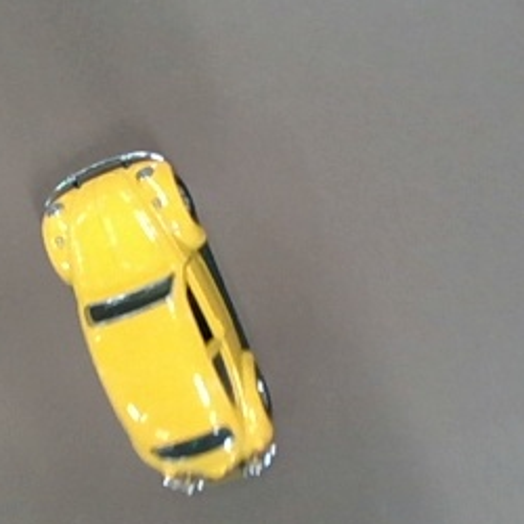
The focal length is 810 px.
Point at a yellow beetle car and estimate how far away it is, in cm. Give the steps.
Location: (126, 242)
Edge pixels: (90, 354), (228, 298)
Apparent span = sqrt((228 - 90)^2 + (354 - 298)^2) = 149 px
Physical span ≈ 4.9 cm
Depth = focal length * physical span / apparent span = 810 * 4.9 / 149 = 26.6 cm
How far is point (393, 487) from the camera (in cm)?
27.8
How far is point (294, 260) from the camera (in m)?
0.264
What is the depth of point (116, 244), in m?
0.244
